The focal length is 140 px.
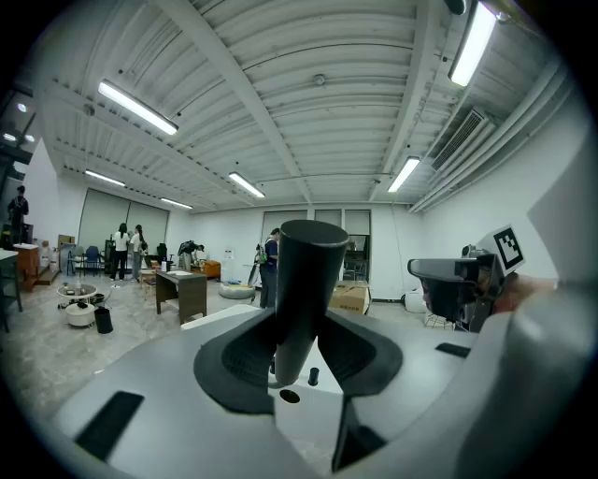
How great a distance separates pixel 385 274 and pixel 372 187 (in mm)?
2329

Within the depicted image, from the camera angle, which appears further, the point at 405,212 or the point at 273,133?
the point at 405,212

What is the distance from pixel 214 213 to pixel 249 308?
16.464 ft

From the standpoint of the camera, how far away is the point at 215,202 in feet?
15.866

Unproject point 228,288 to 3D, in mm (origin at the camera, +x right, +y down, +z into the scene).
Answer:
(-1622, 1157, 3115)

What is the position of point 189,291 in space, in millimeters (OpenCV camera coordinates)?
(-1415, 675, 1551)

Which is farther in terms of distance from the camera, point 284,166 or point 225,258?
point 225,258

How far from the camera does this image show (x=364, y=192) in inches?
135.81

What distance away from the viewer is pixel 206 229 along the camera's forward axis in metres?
5.166

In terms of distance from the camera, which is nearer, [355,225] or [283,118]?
[283,118]

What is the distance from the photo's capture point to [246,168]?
9.056 ft

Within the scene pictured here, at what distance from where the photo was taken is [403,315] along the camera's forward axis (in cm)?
233.2

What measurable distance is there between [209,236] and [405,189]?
21.728ft

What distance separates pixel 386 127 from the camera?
54.86 inches

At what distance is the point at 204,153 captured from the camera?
83.89 inches

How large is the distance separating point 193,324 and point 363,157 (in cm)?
317.8

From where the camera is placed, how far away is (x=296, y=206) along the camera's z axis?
4410mm

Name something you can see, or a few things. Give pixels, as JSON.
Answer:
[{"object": "dark handle", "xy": [305, 298]}]
